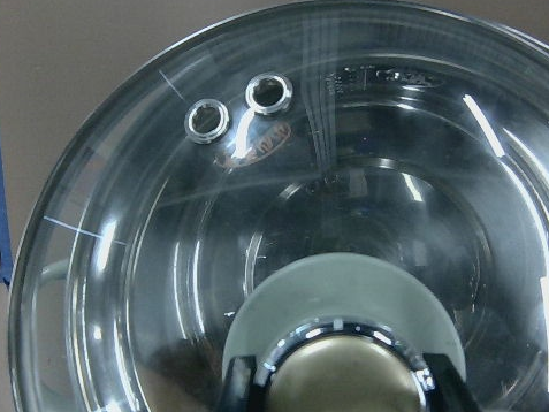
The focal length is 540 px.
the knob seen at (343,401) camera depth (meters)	0.14
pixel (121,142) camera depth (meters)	0.21
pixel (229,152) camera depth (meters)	0.25
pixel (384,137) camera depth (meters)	0.25
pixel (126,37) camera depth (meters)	0.34
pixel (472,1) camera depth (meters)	0.31
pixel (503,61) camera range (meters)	0.19
